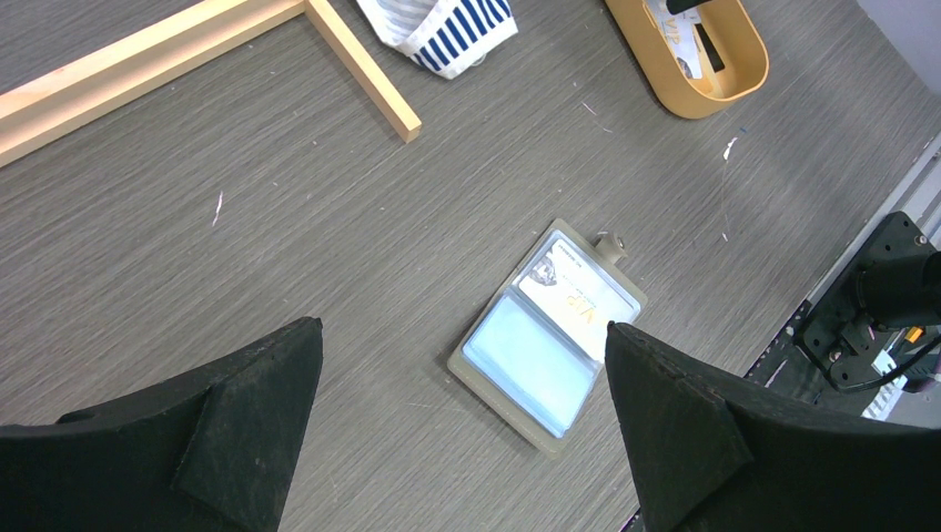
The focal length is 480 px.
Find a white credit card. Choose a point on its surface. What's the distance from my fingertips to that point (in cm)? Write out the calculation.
Where the fingertips would meet: at (462, 326), depth ≈ 14.9 cm
White credit card: at (563, 285), depth ≈ 37.4 cm
Ahead = object depth - fingertip depth = 37.4 - 14.9 = 22.5 cm
Right of the fingertips ≈ 7.5 cm
Down from the fingertips ≈ -0.5 cm
Straight-line distance = √(ahead² + right² + down²) = √(22.5² + 7.5² + (-0.5)²) = 23.7 cm
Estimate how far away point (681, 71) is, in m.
0.399
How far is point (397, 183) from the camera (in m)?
0.369
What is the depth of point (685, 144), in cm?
44.4
